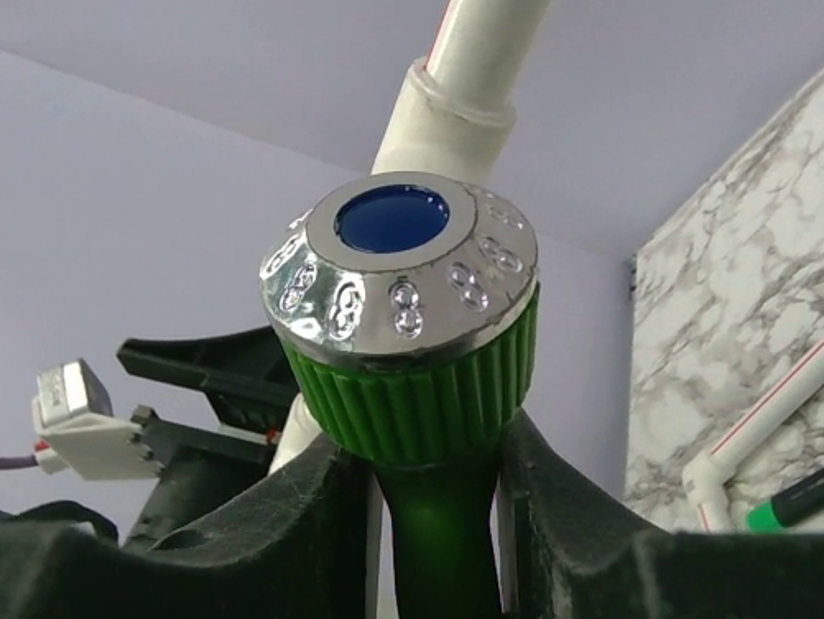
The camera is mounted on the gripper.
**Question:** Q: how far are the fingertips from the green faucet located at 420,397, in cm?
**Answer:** 6.1

